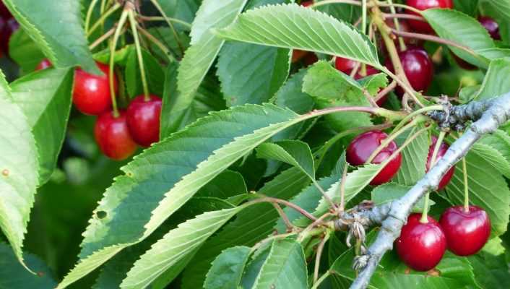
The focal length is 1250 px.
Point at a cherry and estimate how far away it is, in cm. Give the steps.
Position in the image: (421, 243)
Opposite edges: (420, 214), (422, 270)
Size in pixels = √((422 - 420)² + (270 - 214)²) = 56 px
Real size ≈ 2.0 cm
Distance from the camera = focal length × real size / size in pixels = 1250 × 2.0 / 56 = 44.6 cm
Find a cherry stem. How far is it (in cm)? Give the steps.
Position in the image: (112, 61)
Opposite edges: (113, 116), (125, 9)
Size in pixels = √((125 - 113)² + (116 - 9)²) = 108 px
Real size ≈ 4.7 cm
Distance from the camera = focal length × real size / size in pixels = 1250 × 4.7 / 108 = 54.4 cm
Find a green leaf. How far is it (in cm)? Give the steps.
Position in the image: (174, 178)
Opposite edges: (59, 287), (271, 105)
Size in pixels = √((271 - 59)² + (287 - 105)²) = 279 px
Real size ≈ 10.5 cm
Distance from the camera = focal length × real size / size in pixels = 1250 × 10.5 / 279 = 47.0 cm
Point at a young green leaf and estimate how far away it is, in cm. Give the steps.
Position in the image: (301, 32)
Opposite edges: (216, 29), (373, 46)
Size in pixels = √((373 - 216)² + (46 - 29)²) = 158 px
Real size ≈ 5.7 cm
Distance from the camera = focal length × real size / size in pixels = 1250 × 5.7 / 158 = 45.1 cm
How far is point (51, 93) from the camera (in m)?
0.539
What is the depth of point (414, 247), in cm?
44.5
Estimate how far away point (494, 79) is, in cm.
47.6
